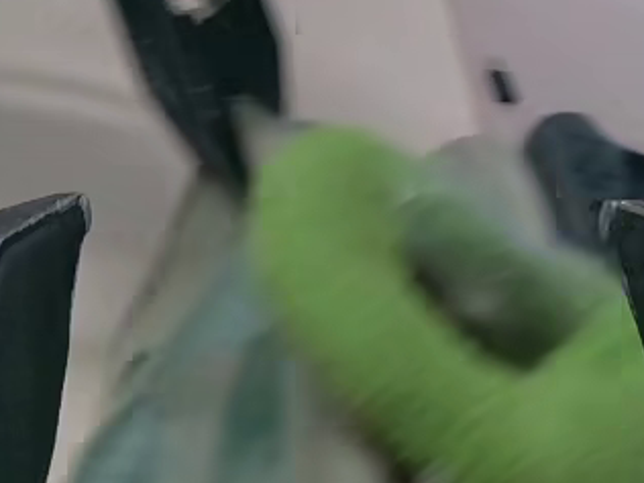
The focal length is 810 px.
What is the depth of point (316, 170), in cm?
11.4
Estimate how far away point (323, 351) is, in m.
0.106
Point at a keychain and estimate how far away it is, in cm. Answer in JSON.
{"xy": [461, 355], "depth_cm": 10.7}
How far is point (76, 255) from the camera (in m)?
0.099
